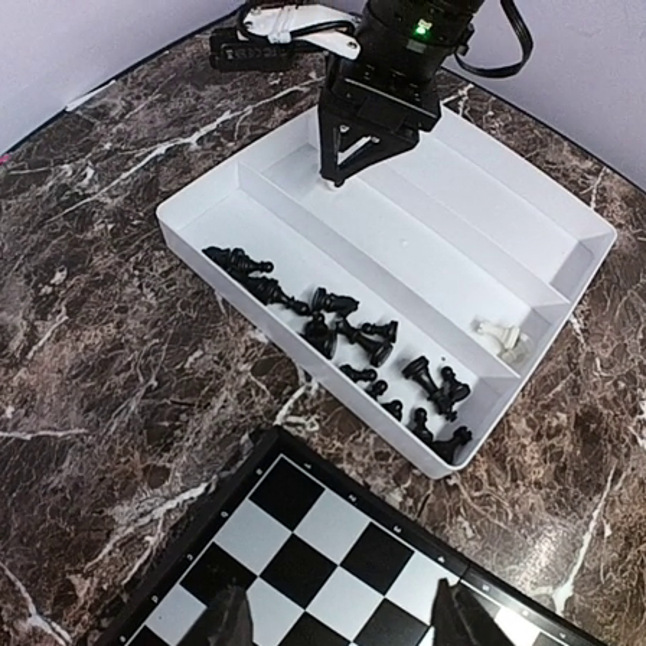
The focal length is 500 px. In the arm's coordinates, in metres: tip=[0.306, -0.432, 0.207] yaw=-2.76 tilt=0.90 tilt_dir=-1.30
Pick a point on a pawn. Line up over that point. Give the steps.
Pawn: pixel (460, 436)
Spot straight below the gripper: (300, 593)
Gap right in the picture: about 0.101 m
Gap up in the picture: about 0.093 m
Picture right, in the arm's axes = (cos(yaw), sin(yaw)) = (cos(-2.76), sin(-2.76)) = (-0.928, -0.372)
Picture up, in the arm's axes = (-sin(yaw), cos(yaw)) = (0.372, -0.928)
Move = gap right * picture right + gap up * picture up = 0.101 * (-0.928, -0.372) + 0.093 * (0.372, -0.928) = (-0.059, -0.124) m
New position = tip + move = (0.306, -0.432) + (-0.059, -0.124) = (0.247, -0.556) m
Length of the move = sqrt((-0.059)^2 + (-0.124)^2) = 0.137 m
Lined up already (within 0.02 m)? 0.137 >= 0.02, so no
